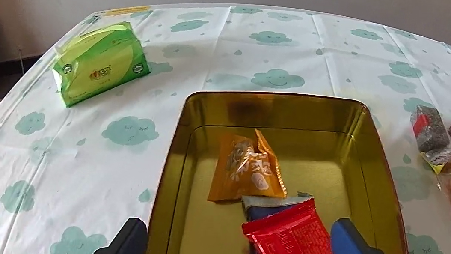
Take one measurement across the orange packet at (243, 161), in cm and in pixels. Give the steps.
Real size ≈ 5.5 cm
Edges: (241, 135), (246, 195)
Apparent size = √((246 - 241)² + (195 - 135)²) = 60 px
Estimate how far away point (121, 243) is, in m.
0.090
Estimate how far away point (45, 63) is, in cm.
41.0
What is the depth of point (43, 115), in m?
0.309
